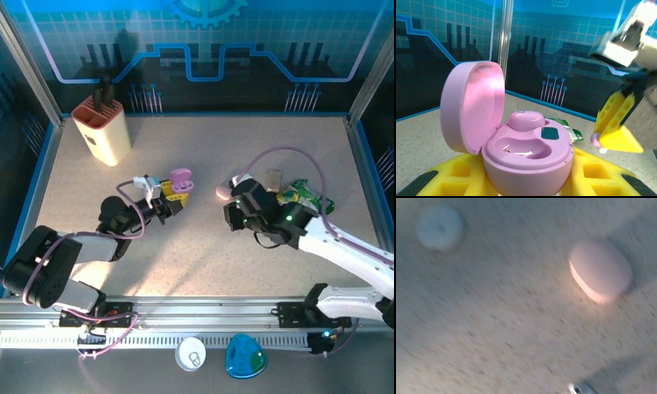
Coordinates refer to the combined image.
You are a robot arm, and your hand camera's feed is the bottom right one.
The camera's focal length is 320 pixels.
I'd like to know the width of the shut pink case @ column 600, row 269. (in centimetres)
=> around 6.0 centimeters
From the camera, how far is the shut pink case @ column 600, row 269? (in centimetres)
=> around 26.2 centimeters
